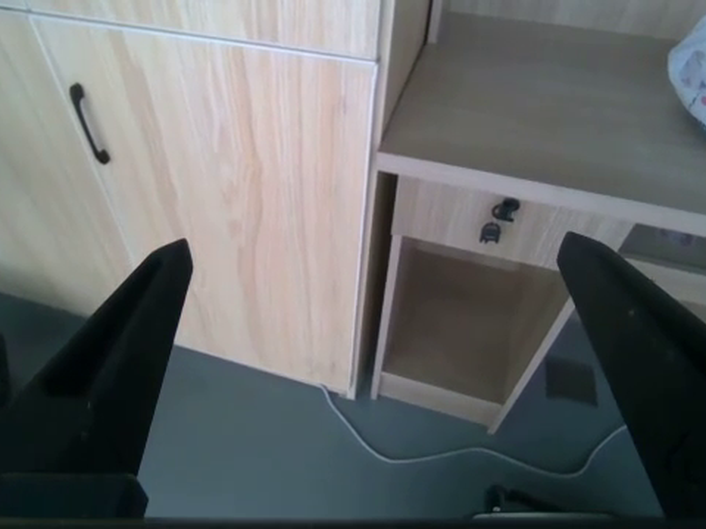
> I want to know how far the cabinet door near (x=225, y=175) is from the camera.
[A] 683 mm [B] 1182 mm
[A] 683 mm
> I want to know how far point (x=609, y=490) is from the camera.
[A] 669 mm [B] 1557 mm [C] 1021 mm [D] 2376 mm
[C] 1021 mm
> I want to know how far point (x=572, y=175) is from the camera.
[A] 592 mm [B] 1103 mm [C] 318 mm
[A] 592 mm
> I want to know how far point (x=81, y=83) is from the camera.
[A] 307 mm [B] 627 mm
[B] 627 mm
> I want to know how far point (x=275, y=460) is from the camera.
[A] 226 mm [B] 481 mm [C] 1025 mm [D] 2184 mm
[C] 1025 mm
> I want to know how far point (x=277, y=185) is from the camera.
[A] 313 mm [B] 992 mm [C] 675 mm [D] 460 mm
[C] 675 mm
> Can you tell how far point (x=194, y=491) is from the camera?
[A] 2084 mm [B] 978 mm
[B] 978 mm
